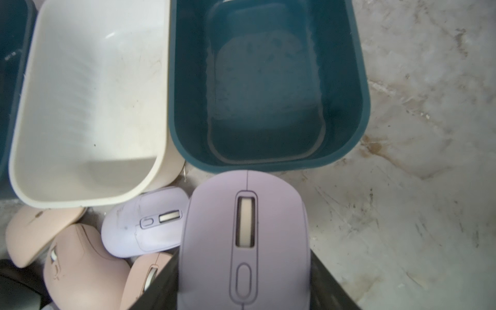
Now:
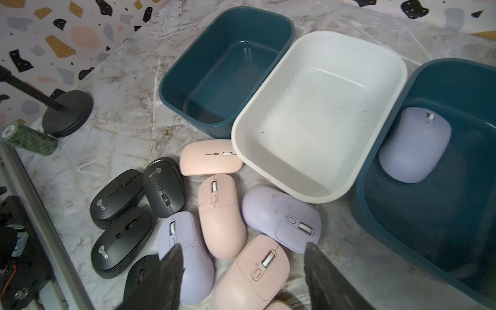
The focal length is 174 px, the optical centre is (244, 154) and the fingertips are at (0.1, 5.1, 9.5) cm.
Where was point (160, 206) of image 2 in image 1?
out of view
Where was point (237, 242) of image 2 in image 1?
[116, 290]
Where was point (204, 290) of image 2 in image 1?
out of view
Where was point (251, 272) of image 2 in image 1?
out of view
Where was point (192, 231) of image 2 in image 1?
out of view
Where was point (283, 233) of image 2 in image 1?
[152, 239]
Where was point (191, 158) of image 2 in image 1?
[17, 240]
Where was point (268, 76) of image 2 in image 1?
[24, 83]
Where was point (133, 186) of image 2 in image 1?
out of view
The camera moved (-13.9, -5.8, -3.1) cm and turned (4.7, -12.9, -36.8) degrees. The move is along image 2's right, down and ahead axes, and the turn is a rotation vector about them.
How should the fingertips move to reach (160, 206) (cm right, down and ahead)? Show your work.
Match in image 1: out of view, so can't triangulate
Estimated depth ≈ 26.8 cm
Right of the camera ≈ -13.0 cm
Down from the camera ≈ 7.5 cm
Offset = (right, down, depth) - fingertips = (-13.0, 7.5, 26.8) - (0.1, 5.1, 9.5) = (-13.1, 2.4, 17.3) cm
Between the fingers? no
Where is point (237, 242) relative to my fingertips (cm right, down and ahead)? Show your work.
Match in image 1: (116, 290)
Lens distortion: small
Without the rotation = (116, 290) rotated by (-4.7, 12.9, 36.8) degrees = (113, 206)
Disparity in x = 113 - 237 = -124 px
Pixels from centre = 113 - 244 = -131 px
Depth = (focal length · move right - pixels from centre · move ahead) / disparity = (174 · (-13.9) - (-131) · (-3.1)) / (-124) = (-2418.6 - 406.1) / (-124) = -2824.7 / (-124) = 22.8 cm
Right of the camera ≈ -0.9 cm
Down from the camera ≈ 10.9 cm
Offset = (right, down, depth) - fingertips = (-0.9, 10.9, 22.8) - (0.1, 5.1, 9.5) = (-1.0, 5.8, 13.3) cm
Between the fingers? no
